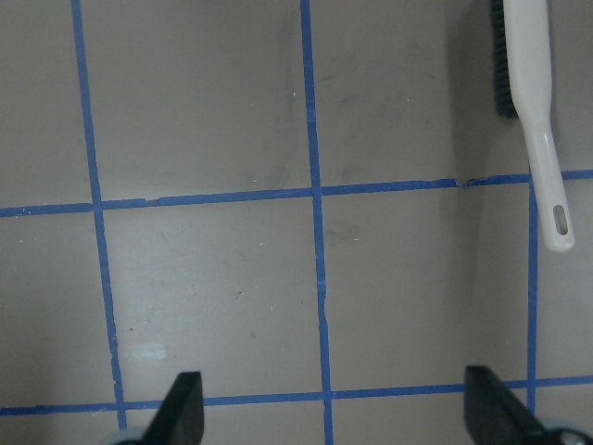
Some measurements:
**Determine the distance from pixel (64, 120) to pixel (421, 414). [centimetres]**
Approximately 52.2 centimetres

**Give me the depth of pixel (33, 184). [centimetres]**
Approximately 47.6 centimetres

**What's the camera depth reading for pixel (58, 183) (centimetres)?**
Approximately 47.5 centimetres

**How far is pixel (421, 414) from where the picture was taken (centimetres)?**
Approximately 50.4 centimetres

**Estimate depth: pixel (64, 120). [centimetres]**
Approximately 46.6 centimetres

